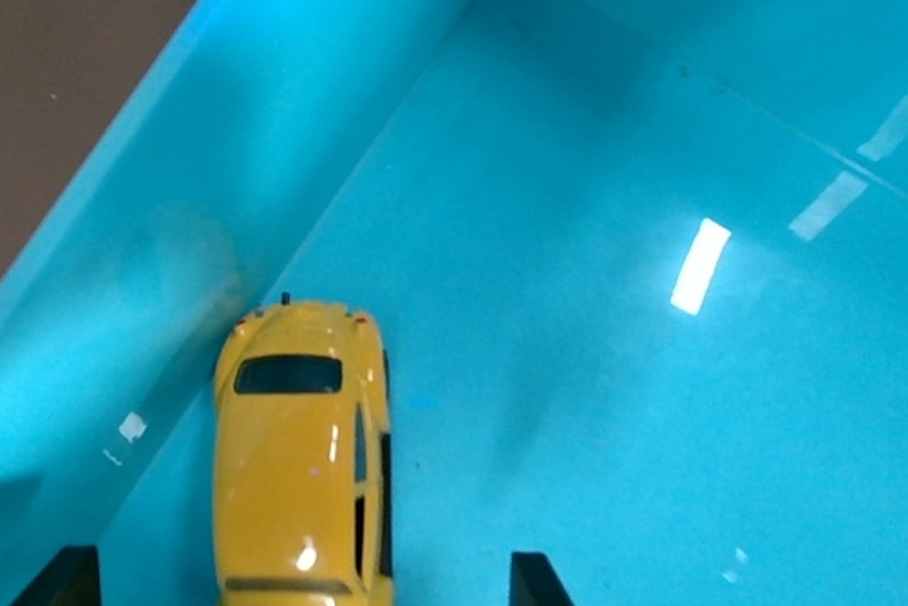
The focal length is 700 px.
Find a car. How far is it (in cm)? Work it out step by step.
Location: (302, 509)
Opposite edges: (214, 500), (386, 503)
Size in pixels = √((386 − 214)² + (503 − 500)²) = 172 px
Physical size ≈ 4.2 cm
Distance from the camera = focal length × physical size / size in pixels = 700 × 4.2 / 172 = 17.1 cm
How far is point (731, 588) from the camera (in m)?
0.184
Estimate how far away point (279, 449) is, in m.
0.167
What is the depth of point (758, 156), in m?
0.193
